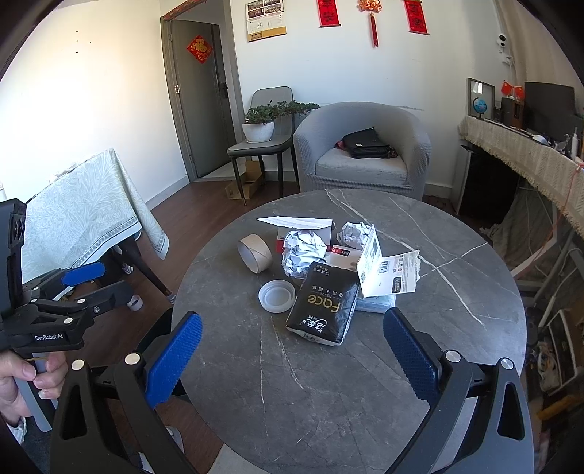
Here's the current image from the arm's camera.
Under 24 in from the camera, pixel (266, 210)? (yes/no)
yes
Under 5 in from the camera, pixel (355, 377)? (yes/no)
no
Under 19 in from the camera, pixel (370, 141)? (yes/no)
no
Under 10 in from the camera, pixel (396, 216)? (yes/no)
no
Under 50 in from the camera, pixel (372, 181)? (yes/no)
yes
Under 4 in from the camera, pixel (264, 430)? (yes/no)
no
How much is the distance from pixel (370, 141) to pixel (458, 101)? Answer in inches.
31.9 in
